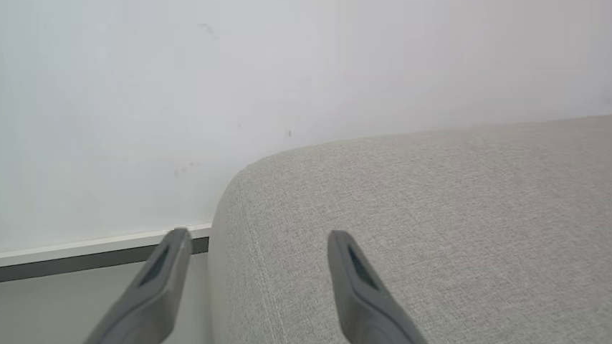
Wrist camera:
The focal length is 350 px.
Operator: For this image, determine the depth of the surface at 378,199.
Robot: 11.6 inches
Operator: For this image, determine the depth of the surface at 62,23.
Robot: 18.2 inches
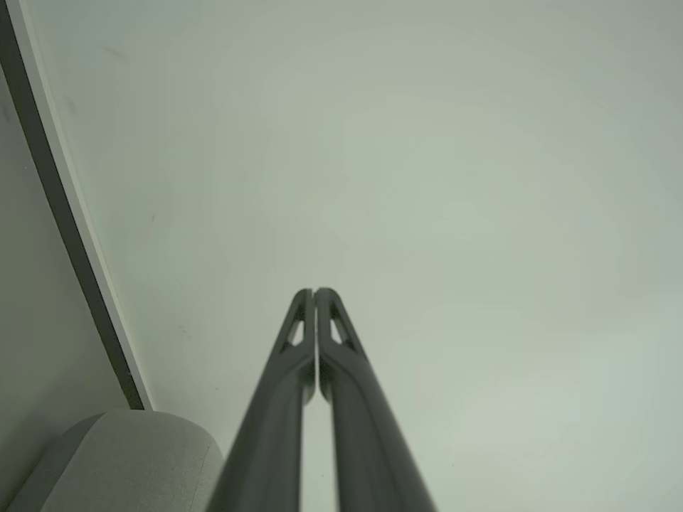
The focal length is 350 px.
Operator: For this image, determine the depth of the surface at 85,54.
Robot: 19.8 inches
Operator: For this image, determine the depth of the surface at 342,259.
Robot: 27.5 inches
